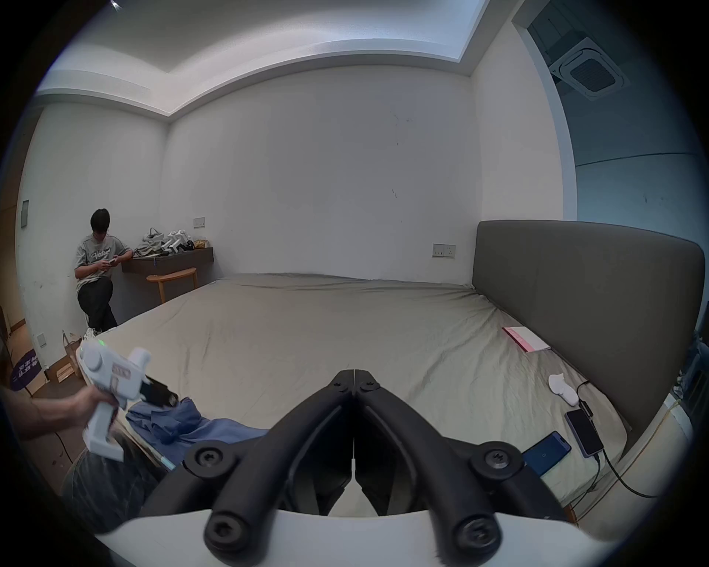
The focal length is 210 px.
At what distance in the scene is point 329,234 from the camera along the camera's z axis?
152.0 centimetres

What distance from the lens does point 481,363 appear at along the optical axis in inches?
22.21

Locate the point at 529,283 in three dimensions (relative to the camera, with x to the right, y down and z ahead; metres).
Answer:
(0.816, -0.003, 0.754)

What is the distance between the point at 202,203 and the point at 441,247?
2.158 m

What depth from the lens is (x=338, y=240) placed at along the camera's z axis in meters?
1.523

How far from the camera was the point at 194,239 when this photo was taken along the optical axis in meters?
1.665

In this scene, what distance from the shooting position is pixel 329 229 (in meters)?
1.508

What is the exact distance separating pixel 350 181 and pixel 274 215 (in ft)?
2.126

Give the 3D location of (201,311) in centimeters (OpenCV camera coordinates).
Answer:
(-77.7, 14.1, 87.1)

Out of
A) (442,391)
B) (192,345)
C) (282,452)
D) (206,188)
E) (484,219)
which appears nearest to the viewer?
(282,452)

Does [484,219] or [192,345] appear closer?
[192,345]

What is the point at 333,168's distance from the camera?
1388mm

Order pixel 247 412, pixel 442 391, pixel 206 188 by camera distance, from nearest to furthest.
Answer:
pixel 247 412, pixel 442 391, pixel 206 188

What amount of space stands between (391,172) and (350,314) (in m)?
1.059

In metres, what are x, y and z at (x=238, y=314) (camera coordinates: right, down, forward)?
(-0.546, 0.143, 0.885)

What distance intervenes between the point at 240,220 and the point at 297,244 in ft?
1.890

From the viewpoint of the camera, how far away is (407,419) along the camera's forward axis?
2.52 inches

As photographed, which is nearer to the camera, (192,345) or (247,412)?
(247,412)

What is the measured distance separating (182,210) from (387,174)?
2030 millimetres

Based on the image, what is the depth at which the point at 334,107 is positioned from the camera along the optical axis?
125.1cm

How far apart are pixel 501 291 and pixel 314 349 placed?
104.7 centimetres

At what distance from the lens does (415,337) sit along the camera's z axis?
2.466 feet

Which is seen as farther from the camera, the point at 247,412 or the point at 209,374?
the point at 209,374
